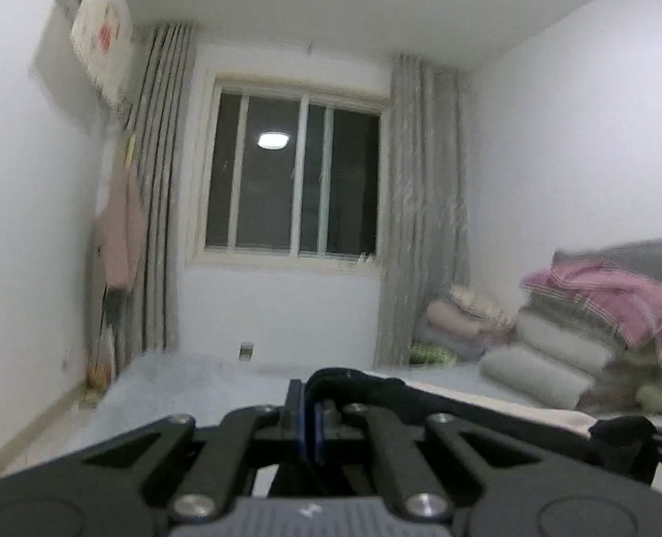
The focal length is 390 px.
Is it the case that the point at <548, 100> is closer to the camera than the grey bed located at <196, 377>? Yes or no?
no
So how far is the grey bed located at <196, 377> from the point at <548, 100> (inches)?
Around 101.8 in, point to point.
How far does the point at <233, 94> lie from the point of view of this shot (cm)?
Approximately 276.5 cm.
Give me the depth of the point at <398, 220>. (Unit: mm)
About 2789 mm from the camera.
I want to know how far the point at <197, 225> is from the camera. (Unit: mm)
That's 2600 mm.
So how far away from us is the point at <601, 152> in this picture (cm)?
178.2 cm.
